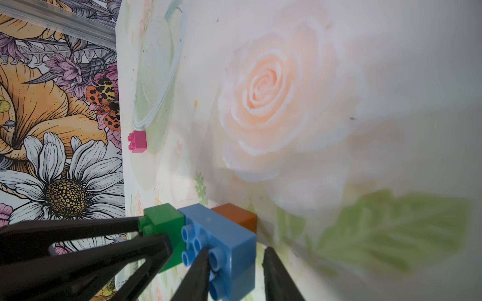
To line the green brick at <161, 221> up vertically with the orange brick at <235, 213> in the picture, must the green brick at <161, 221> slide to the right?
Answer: Yes
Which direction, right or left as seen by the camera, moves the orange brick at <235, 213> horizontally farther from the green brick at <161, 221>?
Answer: Right
